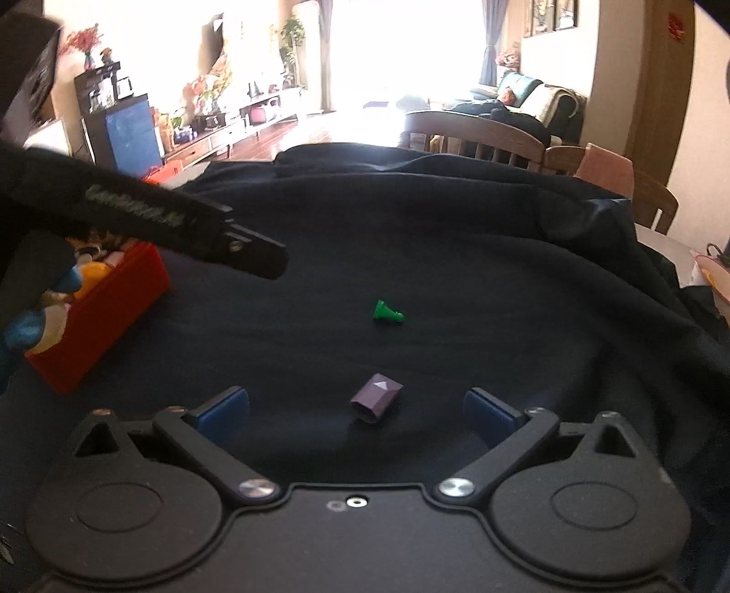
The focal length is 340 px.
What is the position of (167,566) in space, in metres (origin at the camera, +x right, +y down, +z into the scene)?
(-0.028, 0.037, 0.033)

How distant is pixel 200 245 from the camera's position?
0.107 metres

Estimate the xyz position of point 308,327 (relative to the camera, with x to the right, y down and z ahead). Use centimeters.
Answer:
(-4.2, 1.2, 28.8)

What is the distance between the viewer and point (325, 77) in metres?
3.838

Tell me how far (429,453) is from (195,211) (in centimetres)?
18.9

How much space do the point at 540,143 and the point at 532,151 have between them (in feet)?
0.119

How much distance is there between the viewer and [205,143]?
2.492m

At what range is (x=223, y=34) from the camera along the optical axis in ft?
7.737

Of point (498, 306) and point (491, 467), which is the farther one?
point (498, 306)

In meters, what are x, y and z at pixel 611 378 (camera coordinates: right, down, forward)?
(0.218, 0.057, 0.231)

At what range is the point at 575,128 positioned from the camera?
1.453 meters

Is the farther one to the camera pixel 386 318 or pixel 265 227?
pixel 265 227

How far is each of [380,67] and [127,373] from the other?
15.946 feet

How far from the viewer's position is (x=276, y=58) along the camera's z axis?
3297 millimetres

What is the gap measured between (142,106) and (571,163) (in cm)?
252.6

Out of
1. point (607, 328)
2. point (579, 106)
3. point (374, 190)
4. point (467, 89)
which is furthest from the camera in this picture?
point (467, 89)

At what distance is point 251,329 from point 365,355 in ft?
0.338

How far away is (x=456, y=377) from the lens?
0.811ft

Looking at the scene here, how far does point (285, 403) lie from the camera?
0.767ft

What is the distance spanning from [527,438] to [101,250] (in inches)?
20.05

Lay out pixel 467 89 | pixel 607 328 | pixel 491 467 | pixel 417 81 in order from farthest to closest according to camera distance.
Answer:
pixel 417 81, pixel 467 89, pixel 607 328, pixel 491 467

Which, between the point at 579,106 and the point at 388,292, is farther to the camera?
the point at 579,106

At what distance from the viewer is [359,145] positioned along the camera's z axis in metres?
0.498
